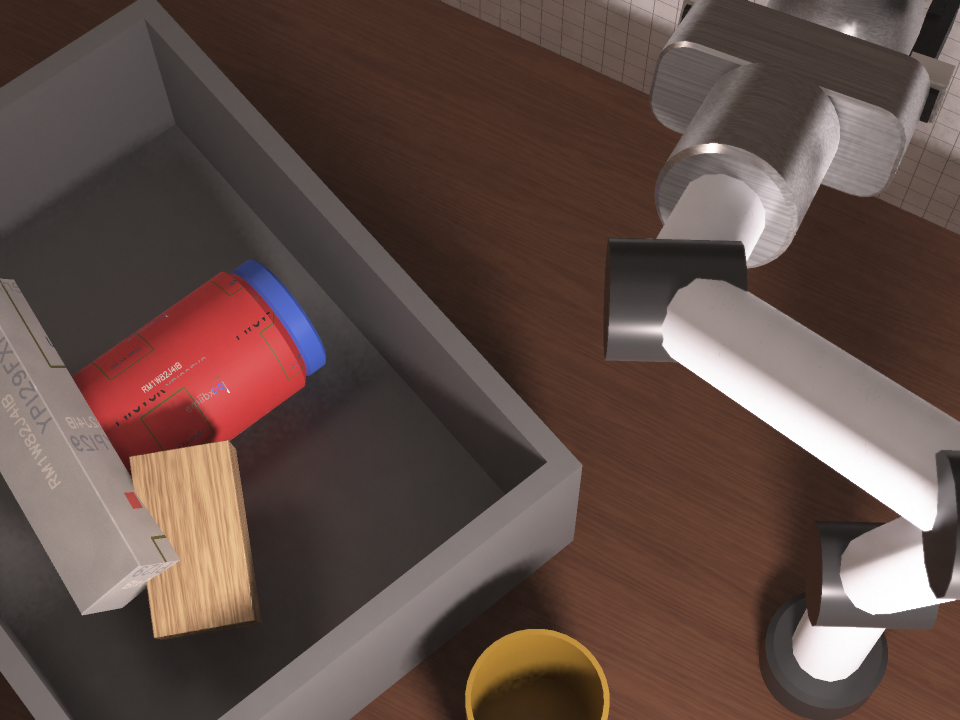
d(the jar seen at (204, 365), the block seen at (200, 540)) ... 0.108 m
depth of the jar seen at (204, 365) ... 1.014 m
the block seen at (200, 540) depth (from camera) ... 0.961 m
